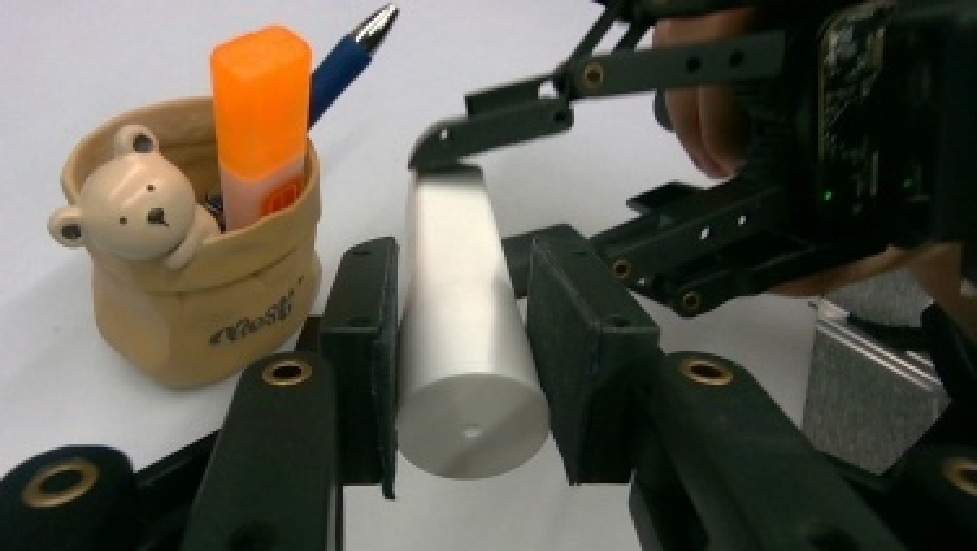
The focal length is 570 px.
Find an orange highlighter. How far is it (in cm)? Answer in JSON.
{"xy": [263, 61], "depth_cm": 14.2}
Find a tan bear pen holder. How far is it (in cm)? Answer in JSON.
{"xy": [198, 310], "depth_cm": 18.0}
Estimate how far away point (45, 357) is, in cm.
21.6
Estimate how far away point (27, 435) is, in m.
0.199
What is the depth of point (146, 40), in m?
0.334
